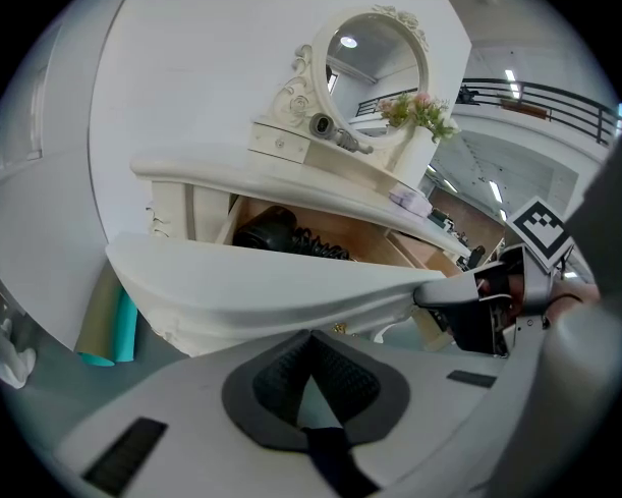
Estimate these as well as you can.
The spot at (351, 165) has a depth from the camera of 21 inches.
The z-distance from the camera to the spot at (180, 192) is 7 inches.
Checking the spot at (397, 235) against the spot at (224, 229), the farther from the camera turns out to be the spot at (397, 235).
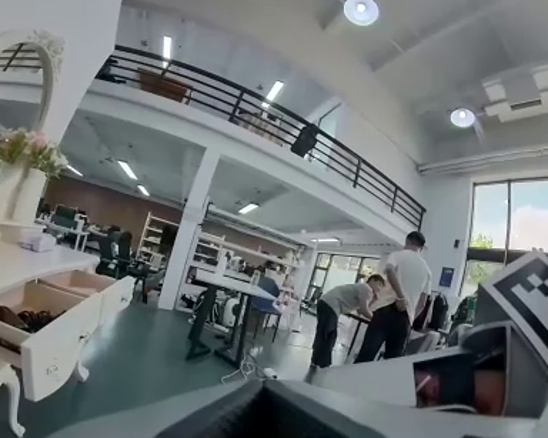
The spot at (173, 86) has a depth from the camera of 122 inches.
The z-distance from the camera to the spot at (350, 147) is 174 inches.
Checking the spot at (201, 213) against the spot at (151, 387), the farther from the camera turns out to be the spot at (201, 213).
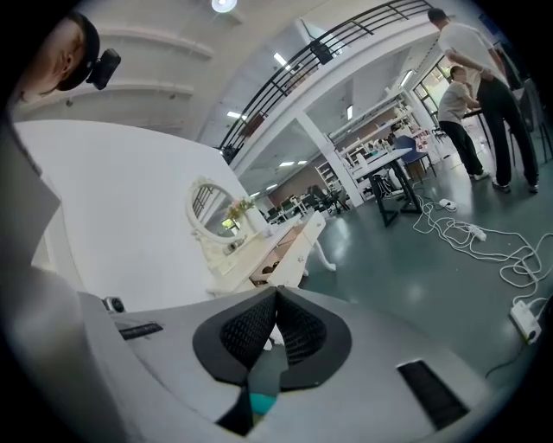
The spot at (381, 222) has a depth from the camera of 58 inches.
The z-distance from the camera to the table at (259, 254) is 32 inches.
Checking the spot at (297, 108) against the spot at (258, 327), the farther from the camera turns out to be the spot at (297, 108).
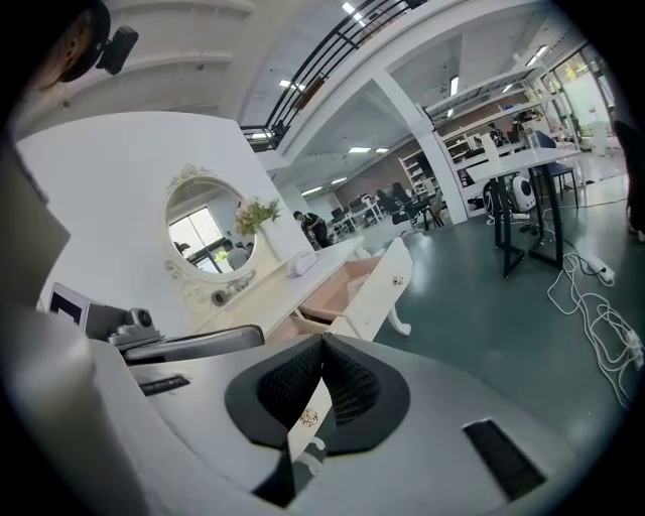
The drawer fronts at (378, 292) has a depth from the camera of 16 inches.
The z-distance from the camera to the spot at (318, 187) is 198 inches.
Checking the spot at (243, 155) against the spot at (389, 330), the farther from the camera turns out to be the spot at (389, 330).
